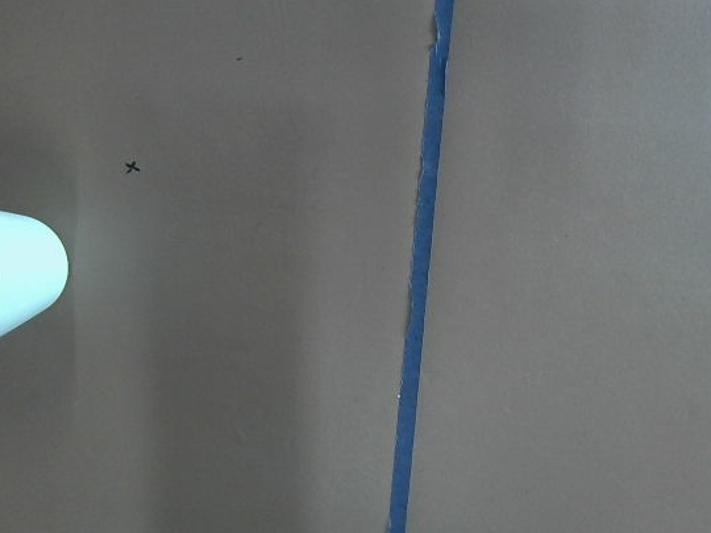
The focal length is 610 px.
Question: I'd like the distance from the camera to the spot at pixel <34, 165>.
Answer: It's about 34.2 cm away.

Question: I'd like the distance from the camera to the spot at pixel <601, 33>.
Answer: It's about 32.3 cm away.

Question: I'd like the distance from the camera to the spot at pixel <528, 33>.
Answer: It's about 32.5 cm away.

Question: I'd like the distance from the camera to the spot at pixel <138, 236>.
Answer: It's about 34.4 cm away.

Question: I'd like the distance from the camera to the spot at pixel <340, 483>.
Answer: It's about 35.5 cm away.

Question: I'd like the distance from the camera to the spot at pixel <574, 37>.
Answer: It's about 32.4 cm away.

